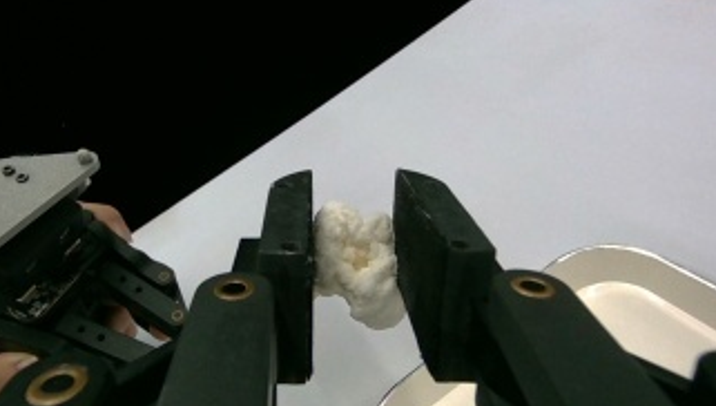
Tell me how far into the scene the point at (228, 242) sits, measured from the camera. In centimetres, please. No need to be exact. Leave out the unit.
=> 39
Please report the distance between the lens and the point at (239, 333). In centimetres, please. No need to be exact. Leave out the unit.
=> 6
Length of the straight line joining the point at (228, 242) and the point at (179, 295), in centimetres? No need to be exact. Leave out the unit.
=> 16
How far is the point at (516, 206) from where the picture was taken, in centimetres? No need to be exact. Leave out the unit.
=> 29
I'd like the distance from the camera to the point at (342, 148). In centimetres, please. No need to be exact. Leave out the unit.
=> 43
